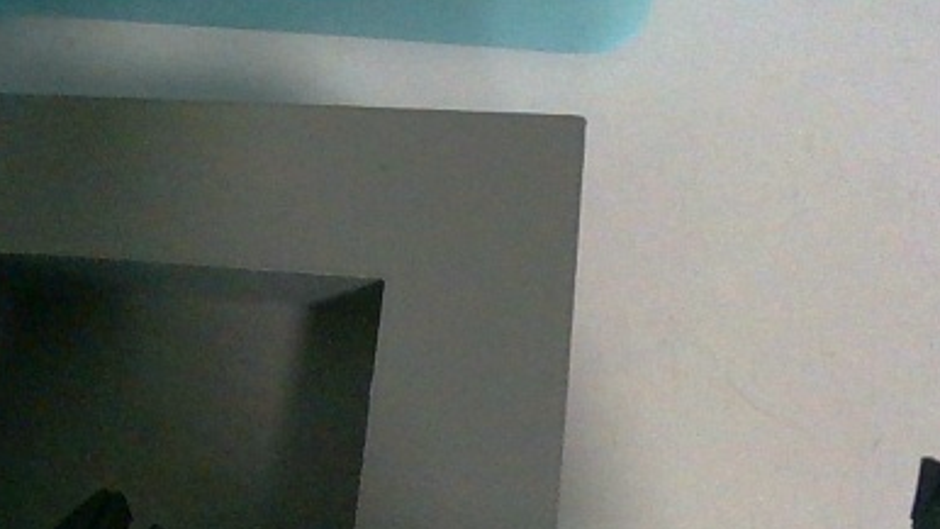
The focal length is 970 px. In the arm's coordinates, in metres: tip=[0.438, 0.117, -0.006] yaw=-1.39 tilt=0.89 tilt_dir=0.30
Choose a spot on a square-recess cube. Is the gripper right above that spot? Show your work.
Square-recess cube: pixel (466, 420)
Going straight down, the gripper lands at: (481, 499)
Offset right in the picture ≈ -0.002 m
Offset up in the picture ≈ 0.007 m
Picture right, in the arm's axes = (cos(yaw), sin(yaw)) = (cos(-1.39), sin(-1.39)) = (0.180, -0.984)
Picture up, in the arm's axes = (-sin(yaw), cos(yaw)) = (0.984, 0.180)
Move = offset right · picture right + offset up · picture up = -0.002 · (0.180, -0.984) + 0.007 · (0.984, 0.180) = (0.007, 0.003) m
Target = tip + move = (0.438, 0.117) + (0.007, 0.003) = (0.445, 0.120) m
Distance to move = √(0.007² + 0.003²) = 0.008 m
Lined up (within 0.02 m)? 0.008 < 0.02, so yes
